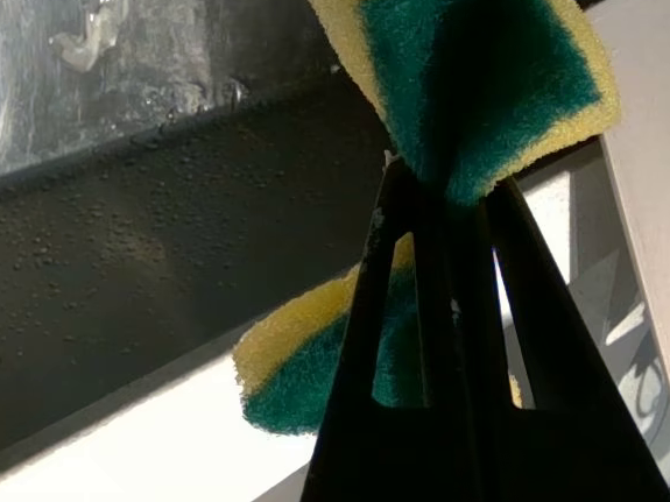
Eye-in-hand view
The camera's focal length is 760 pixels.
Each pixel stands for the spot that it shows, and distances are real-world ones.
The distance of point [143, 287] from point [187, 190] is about 9.3 centimetres.
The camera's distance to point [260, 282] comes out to 40.6 centimetres.
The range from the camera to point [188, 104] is 52.7 centimetres.
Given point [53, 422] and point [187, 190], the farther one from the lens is point [187, 190].
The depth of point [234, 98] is 54.9 centimetres.
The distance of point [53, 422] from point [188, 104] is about 26.6 centimetres.
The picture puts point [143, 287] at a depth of 39.8 centimetres.
